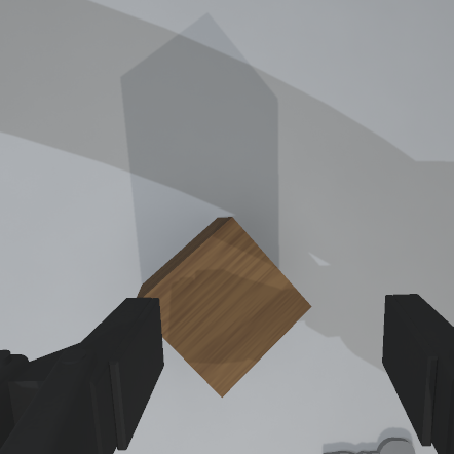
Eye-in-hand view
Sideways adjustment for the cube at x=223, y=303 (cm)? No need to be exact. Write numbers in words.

Two centimetres left

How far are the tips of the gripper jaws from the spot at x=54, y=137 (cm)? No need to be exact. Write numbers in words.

Fifteen centimetres

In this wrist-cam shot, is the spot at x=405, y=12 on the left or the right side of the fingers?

Right

